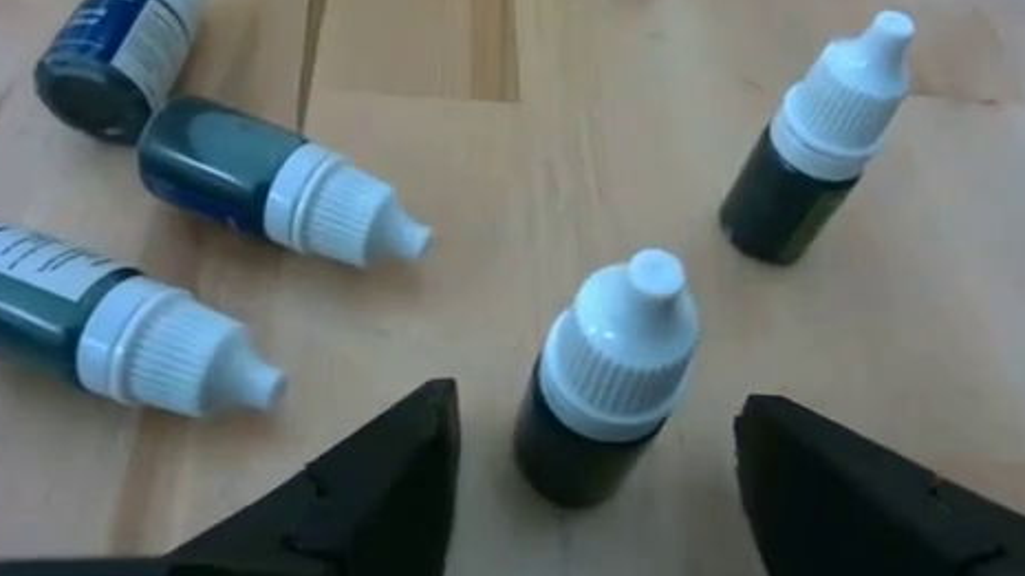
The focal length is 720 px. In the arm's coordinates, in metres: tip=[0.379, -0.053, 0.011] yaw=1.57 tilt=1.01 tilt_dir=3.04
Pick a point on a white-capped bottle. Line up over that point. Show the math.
White-capped bottle: at (607, 387)
Where the gripper would land: (603, 416)
Error right in the image ≈ -0.007 m
Error up in the image ≈ -0.012 m, after correcting for the viewing angle (in raw pixels, the point is above the landing spot)
Image right, in the arm's axes = (cos(yaw), sin(yaw)) = (cos(1.57), sin(1.57)) = (0.001, 1.000)
Image up, in the arm's axes = (-sin(yaw), cos(yaw)) = (-1.000, 0.001)
Move = error right · image right + error up · image up = -0.007 · (0.001, 1.000) + (-0.012) · (-1.000, 0.001) = (0.012, -0.007) m
New position = tip + move = (0.379, -0.053) + (0.012, -0.007) = (0.391, -0.060) m
Length of the move = √(0.012² + (-0.007)²) = 0.014 m
Lined up already (within 0.02 m)? 0.014 < 0.02, so yes
